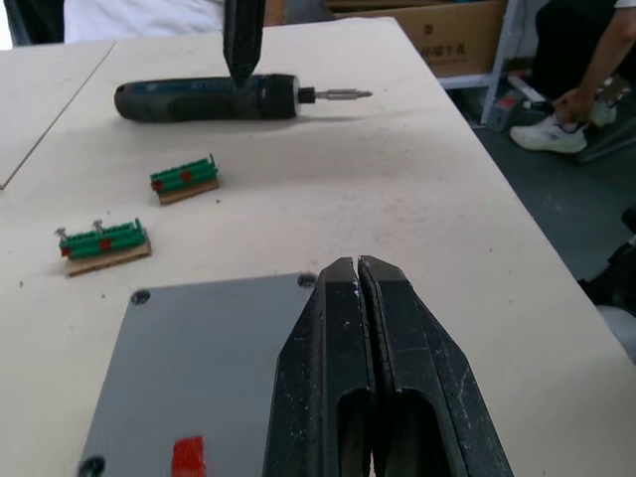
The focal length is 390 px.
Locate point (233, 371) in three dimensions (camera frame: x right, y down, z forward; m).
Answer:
(-0.028, 0.044, 0.128)

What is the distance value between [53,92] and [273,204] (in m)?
0.341

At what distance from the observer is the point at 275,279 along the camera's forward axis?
15.6 centimetres

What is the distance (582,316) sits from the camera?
205 millimetres

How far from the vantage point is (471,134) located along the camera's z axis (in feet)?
1.114

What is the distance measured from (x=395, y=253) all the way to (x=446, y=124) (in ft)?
0.565

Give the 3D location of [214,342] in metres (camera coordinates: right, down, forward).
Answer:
(-0.036, 0.037, 0.137)

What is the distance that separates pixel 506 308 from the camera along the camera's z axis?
209mm

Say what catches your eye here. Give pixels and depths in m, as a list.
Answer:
- flat grey lid (199, 367): 0.130 m

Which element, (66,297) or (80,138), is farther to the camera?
(80,138)

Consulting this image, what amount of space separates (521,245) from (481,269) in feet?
0.119

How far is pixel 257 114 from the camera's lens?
0.351 m

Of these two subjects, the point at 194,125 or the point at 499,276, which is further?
the point at 194,125

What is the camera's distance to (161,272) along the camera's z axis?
0.237 meters

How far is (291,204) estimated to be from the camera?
0.910ft

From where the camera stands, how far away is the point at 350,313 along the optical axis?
6.9 centimetres

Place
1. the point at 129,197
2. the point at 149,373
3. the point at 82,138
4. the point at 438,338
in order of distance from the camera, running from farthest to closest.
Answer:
the point at 82,138 → the point at 129,197 → the point at 149,373 → the point at 438,338

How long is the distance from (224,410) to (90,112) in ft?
1.262
